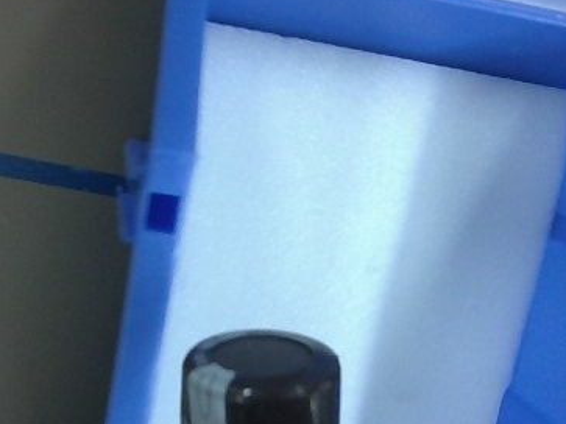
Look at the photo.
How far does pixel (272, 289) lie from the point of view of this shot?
32.7 centimetres, roughly.
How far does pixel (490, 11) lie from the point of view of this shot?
27.9 centimetres, roughly.
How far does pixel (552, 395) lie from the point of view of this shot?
33.1 centimetres, roughly.
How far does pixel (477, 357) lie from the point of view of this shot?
36.1 centimetres, roughly.
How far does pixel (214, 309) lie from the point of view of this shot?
32.5 centimetres, roughly.
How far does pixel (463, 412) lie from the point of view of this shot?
36.5 centimetres, roughly.
